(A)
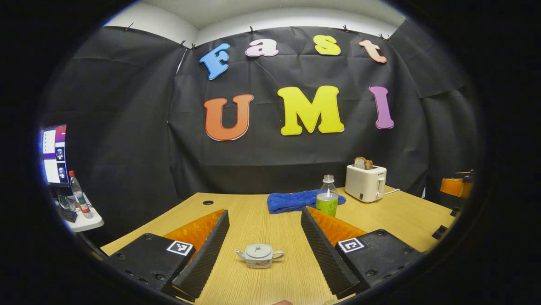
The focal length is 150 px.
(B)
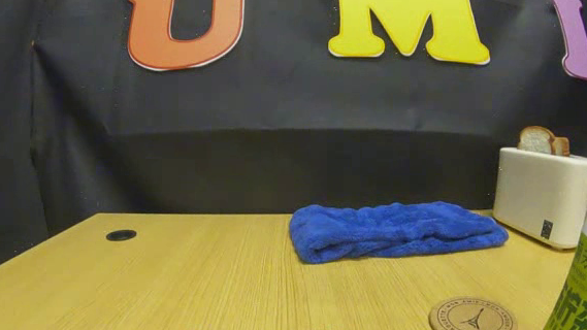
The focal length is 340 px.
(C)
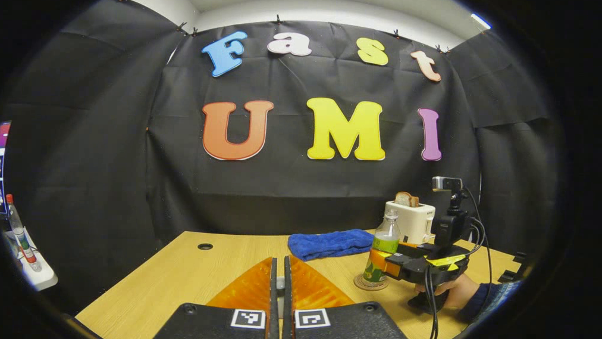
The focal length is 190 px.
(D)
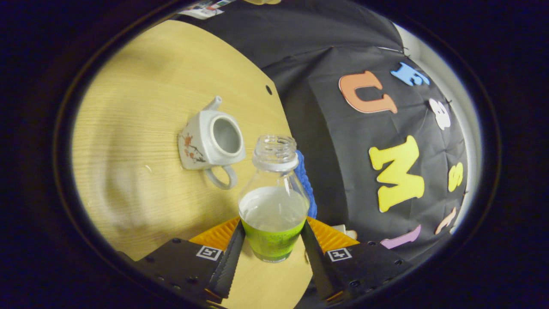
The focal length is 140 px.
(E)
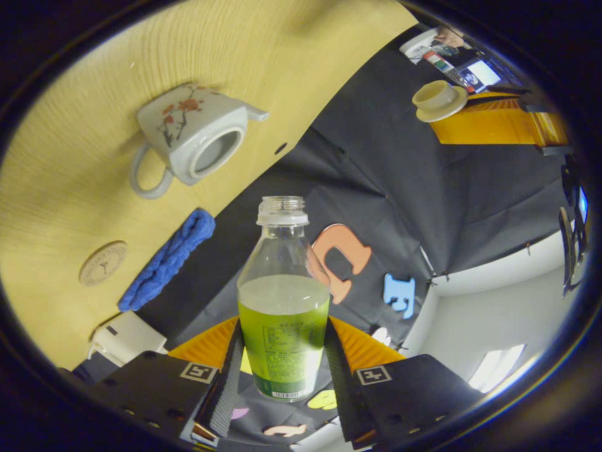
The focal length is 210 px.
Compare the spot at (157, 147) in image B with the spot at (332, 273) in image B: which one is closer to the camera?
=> Pretty sure it's the spot at (332, 273) in image B.
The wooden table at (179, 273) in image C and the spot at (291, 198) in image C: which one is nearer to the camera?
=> the wooden table at (179, 273) in image C
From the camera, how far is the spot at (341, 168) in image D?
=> Somewhere near 62.0 centimetres.
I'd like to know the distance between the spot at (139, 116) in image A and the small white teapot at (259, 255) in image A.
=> My estimate is 94.5 centimetres.
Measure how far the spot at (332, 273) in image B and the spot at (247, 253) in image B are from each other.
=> Roughly 13.0 centimetres.
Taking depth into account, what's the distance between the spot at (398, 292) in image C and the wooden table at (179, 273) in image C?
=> Approximately 53.5 centimetres.
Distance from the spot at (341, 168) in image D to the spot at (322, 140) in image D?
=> Best guess: 18.8 centimetres.
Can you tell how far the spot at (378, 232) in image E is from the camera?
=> Roughly 111.3 centimetres from the viewpoint.
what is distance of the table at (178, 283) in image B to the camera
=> Roughly 33.1 centimetres from the viewpoint.
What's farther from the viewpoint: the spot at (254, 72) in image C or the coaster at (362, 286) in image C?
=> That would be the spot at (254, 72) in image C.
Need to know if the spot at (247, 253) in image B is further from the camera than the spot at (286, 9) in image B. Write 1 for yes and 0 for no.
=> 0
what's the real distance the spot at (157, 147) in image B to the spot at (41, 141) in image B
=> 32.6 centimetres
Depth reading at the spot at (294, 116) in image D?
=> It's roughly 75.5 centimetres from the lens.
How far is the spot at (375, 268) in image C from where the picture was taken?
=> Roughly 33.2 centimetres.
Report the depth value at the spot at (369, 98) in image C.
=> Around 80.4 centimetres.
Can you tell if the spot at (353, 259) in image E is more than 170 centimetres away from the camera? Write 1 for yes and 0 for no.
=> 0
